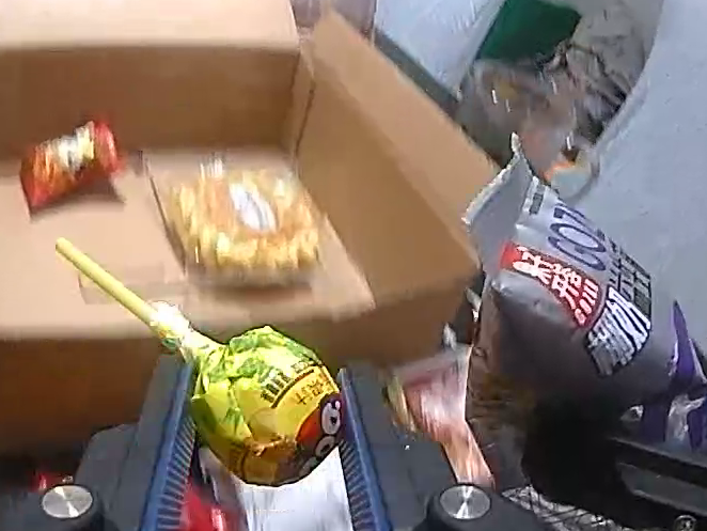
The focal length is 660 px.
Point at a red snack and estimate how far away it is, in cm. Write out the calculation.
Pixel: (74, 161)
Edges: (23, 184), (116, 142)
Size in pixels = sqrt((116 - 23)^2 + (184 - 142)^2) = 102 px
Real size ≈ 6.7 cm
Distance from the camera = focal length * real size / size in pixels = 660 * 6.7 / 102 = 43.4 cm
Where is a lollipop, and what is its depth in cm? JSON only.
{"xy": [263, 402], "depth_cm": 10.5}
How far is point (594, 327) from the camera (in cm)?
10.1
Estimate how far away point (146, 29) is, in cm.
42.9
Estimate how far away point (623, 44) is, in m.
1.93
